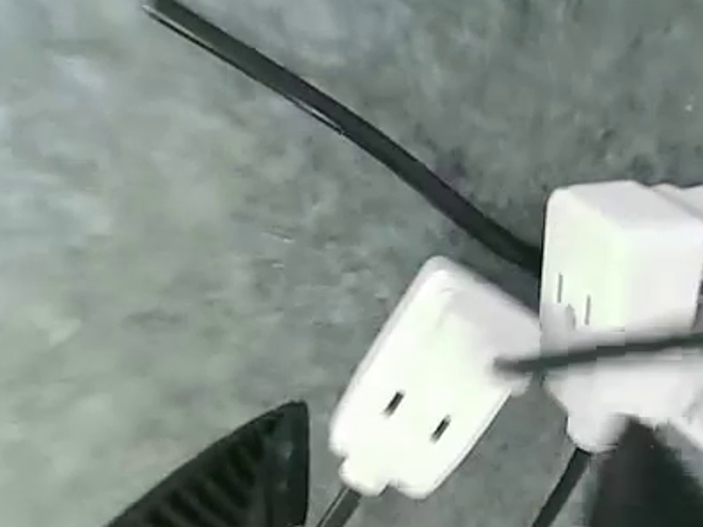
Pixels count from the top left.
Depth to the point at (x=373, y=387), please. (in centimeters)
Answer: 17.5 centimetres.
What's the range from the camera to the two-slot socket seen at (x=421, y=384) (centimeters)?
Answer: 17.4 centimetres.
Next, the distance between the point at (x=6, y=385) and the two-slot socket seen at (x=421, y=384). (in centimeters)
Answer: 10.1 centimetres.
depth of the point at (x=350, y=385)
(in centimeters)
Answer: 19.3 centimetres.
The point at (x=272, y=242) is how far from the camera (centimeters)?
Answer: 18.5 centimetres.
